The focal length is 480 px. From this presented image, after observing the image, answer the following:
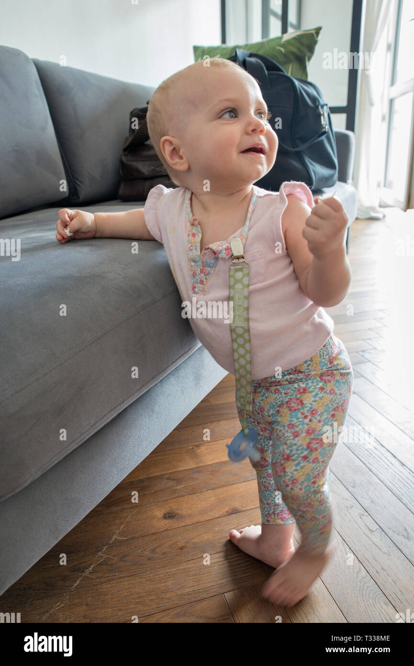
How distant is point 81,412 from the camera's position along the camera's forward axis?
65cm

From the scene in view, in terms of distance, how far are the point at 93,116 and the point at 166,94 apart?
97 centimetres

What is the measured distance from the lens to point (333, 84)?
262cm

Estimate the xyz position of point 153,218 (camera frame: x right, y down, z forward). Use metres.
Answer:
(-0.10, -0.22, 0.91)

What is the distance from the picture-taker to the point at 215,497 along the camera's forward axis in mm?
980

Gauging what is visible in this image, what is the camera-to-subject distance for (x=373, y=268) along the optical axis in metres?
2.45

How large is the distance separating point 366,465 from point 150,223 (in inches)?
26.7

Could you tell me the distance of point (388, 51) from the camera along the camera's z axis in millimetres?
4023

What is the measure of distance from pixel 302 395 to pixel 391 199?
4.19 meters

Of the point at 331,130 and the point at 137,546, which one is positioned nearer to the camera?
the point at 137,546

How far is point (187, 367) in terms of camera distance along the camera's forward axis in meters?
1.00

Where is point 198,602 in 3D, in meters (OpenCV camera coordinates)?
(-0.01, 0.43, 0.76)

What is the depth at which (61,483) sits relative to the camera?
68cm

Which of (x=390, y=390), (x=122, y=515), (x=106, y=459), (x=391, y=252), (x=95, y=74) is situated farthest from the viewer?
(x=391, y=252)

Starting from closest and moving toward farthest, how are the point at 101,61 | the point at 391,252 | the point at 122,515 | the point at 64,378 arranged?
the point at 64,378 < the point at 122,515 < the point at 101,61 < the point at 391,252

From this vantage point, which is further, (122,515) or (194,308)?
(122,515)

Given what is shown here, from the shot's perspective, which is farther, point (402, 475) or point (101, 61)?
point (101, 61)

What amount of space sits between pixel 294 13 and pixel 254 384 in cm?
290

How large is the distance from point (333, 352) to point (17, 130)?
109 centimetres

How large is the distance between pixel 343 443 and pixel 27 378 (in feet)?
2.57

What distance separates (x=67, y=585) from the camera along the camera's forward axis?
0.80 meters

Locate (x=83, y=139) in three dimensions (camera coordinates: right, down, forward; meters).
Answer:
(-0.39, -0.62, 1.54)

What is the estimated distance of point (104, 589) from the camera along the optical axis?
790mm
